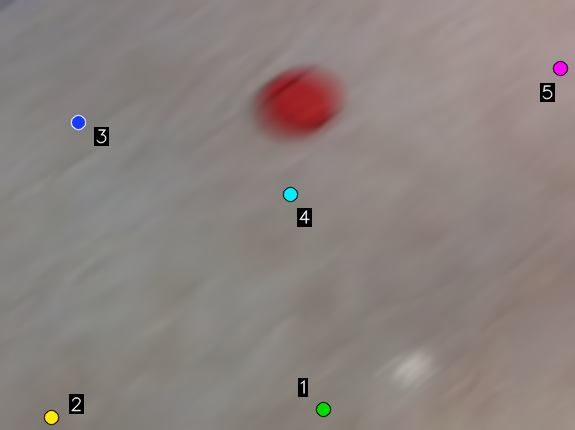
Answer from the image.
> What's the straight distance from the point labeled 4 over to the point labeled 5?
25.5 cm
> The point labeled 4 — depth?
41.5 cm
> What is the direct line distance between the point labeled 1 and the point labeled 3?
26.0 cm
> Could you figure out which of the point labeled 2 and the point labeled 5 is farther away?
the point labeled 5
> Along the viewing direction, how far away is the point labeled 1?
32.6 cm
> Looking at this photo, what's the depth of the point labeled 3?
45.2 cm
